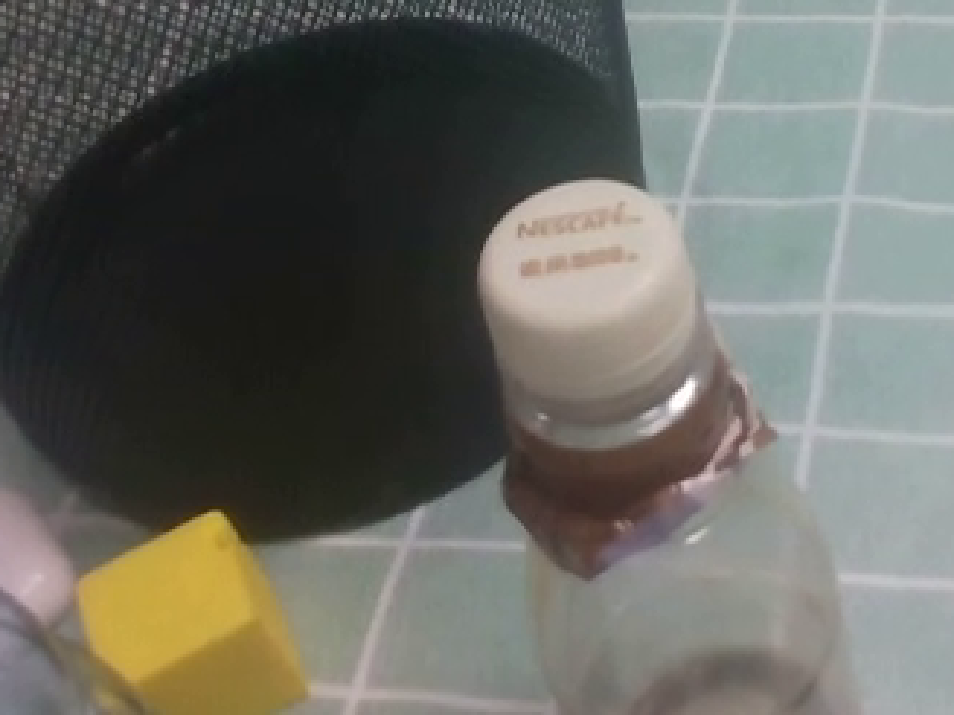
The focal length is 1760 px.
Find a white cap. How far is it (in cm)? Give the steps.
Pixel: (586, 265)
Edge pixels: (487, 323), (687, 262)
Span in pixels = sqrt((687 - 487)^2 + (323 - 262)^2) = 209 px
Physical span: about 3.7 cm
Depth = focal length * physical span / span in pixels = 1760 * 3.7 / 209 = 31.2 cm
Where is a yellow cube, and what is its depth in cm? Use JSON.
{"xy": [184, 620], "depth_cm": 42.0}
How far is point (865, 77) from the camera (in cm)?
59.4
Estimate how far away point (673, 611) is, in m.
0.34
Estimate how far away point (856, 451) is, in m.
0.48
